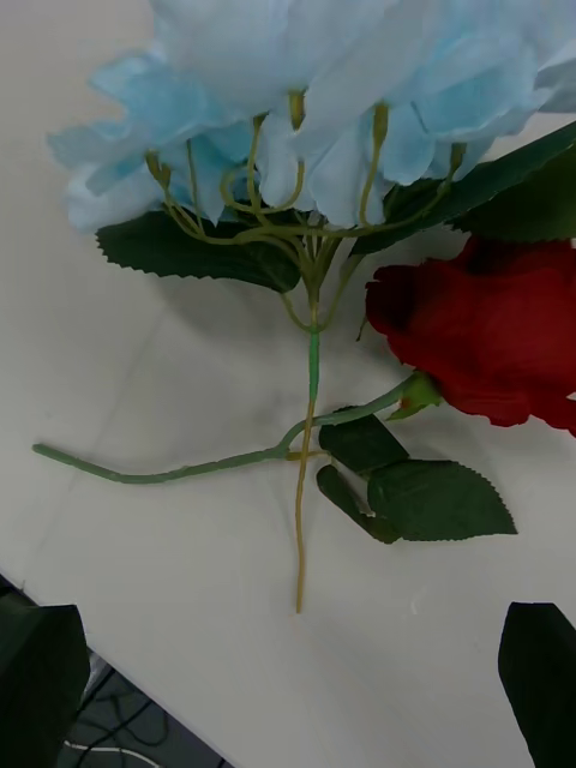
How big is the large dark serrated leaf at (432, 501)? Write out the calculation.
Physical size ≈ 6.0 cm
Opposite edges: (369, 501), (502, 501)
Size in pixels = 502 − 369 = 133 px
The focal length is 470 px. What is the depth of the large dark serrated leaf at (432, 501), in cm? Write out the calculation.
Distance = focal length × physical size ÷ size in pixels = 470 × 6.0 ÷ 133 = 21.2 cm
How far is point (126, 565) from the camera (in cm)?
30.4
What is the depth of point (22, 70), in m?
0.237
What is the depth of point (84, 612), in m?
0.327
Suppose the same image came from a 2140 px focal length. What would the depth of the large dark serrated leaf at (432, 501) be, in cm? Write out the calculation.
Distance = focal length × physical size ÷ size in pixels = 2140 × 6.0 ÷ 133 = 96.5 cm
